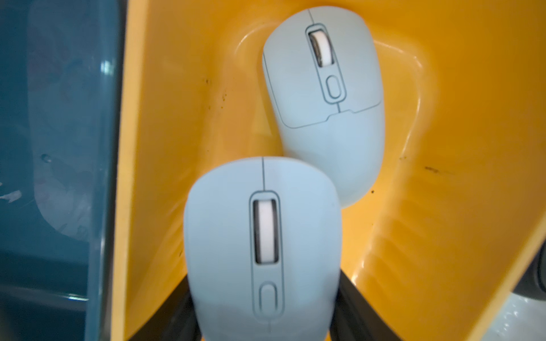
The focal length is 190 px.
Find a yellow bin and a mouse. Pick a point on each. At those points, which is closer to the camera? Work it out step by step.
Yellow bin: at (444, 231), depth ≈ 10.7 cm
Mouse: at (262, 210), depth ≈ 6.3 cm
Comparison: 6.3 < 10.7
Answer: mouse
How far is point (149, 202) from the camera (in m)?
0.082
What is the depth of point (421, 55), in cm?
11.4
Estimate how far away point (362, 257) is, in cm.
15.0
